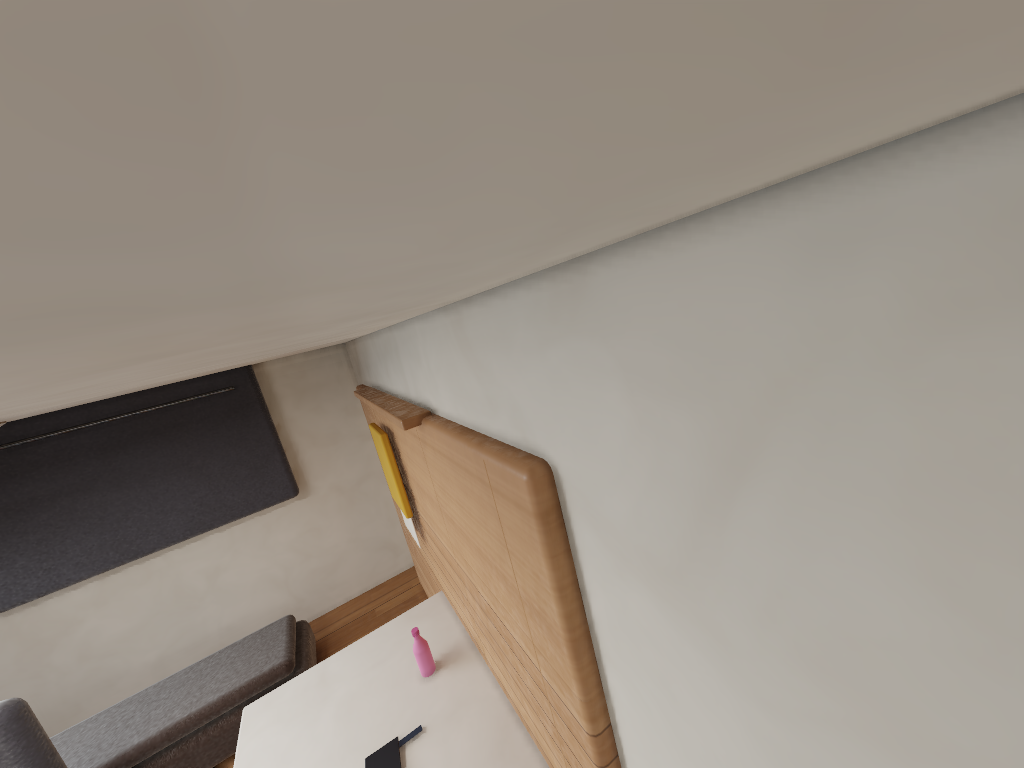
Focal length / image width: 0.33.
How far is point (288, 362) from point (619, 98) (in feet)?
13.692

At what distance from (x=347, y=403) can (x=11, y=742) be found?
2.721 meters

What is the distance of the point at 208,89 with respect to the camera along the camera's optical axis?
0.239 ft

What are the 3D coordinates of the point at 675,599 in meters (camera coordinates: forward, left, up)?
(0.663, -0.290, -0.382)

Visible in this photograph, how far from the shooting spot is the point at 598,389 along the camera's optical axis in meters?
0.670

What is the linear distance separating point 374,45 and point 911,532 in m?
0.527

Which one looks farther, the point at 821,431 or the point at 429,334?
the point at 429,334

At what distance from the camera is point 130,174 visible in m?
0.094

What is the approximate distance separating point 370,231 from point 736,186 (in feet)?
1.010

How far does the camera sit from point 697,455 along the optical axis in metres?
0.530

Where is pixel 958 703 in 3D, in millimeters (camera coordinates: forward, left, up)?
(358, -428, -306)

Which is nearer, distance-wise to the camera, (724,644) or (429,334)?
(724,644)

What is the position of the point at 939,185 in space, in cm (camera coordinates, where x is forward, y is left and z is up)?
(27.4, -31.3, 14.5)

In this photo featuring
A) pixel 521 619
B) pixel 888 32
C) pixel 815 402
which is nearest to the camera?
pixel 888 32

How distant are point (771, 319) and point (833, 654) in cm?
41.1

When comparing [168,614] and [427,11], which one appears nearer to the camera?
[427,11]

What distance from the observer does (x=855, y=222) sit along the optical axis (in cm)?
31.8

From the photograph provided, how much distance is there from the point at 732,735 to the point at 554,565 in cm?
42.5

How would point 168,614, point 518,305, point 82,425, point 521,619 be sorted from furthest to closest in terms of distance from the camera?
1. point 168,614
2. point 82,425
3. point 521,619
4. point 518,305

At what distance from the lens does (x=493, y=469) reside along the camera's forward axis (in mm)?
1049

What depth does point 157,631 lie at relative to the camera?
3.287 m

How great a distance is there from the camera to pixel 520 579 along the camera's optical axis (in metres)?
1.138

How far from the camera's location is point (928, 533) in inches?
13.35
